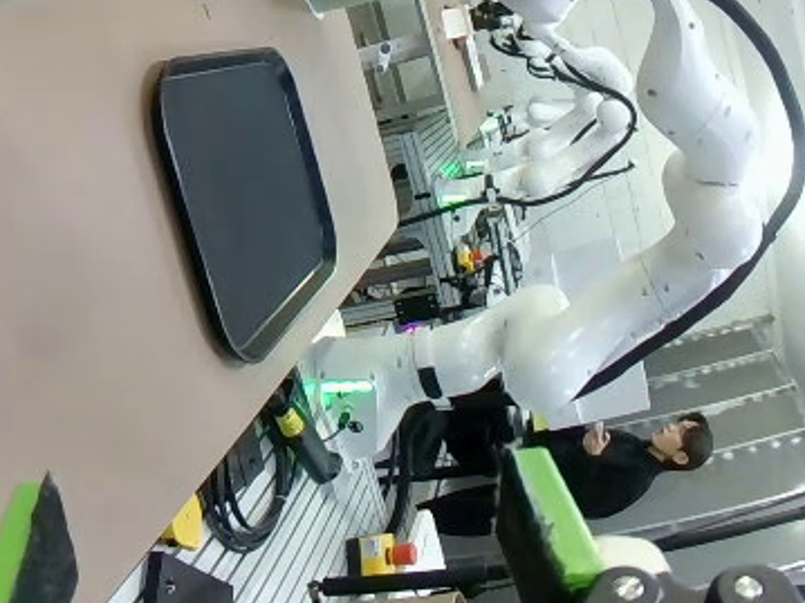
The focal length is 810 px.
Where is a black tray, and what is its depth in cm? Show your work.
Position in the image: (234, 135)
Endpoints: (210, 56), (287, 326)
Size in pixels = √((287 - 210)² + (326 - 56)²) = 281 px
Actual size ≈ 26.0 cm
Depth = focal length · actual size / size in pixels = 810 · 26.0 / 281 = 74.9 cm
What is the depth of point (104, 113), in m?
0.557
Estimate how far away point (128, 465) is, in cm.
49.0
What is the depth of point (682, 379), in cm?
483.5
